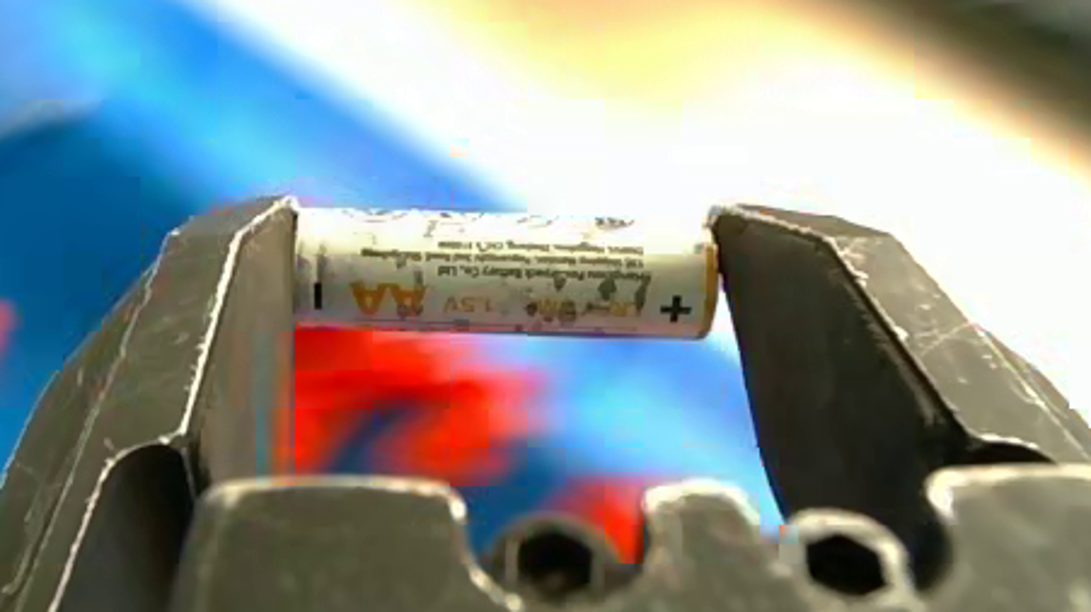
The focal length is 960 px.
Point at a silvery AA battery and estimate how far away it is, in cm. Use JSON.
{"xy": [506, 296], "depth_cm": 10.5}
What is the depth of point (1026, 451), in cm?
6.0
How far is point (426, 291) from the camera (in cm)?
10.7
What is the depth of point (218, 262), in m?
0.080
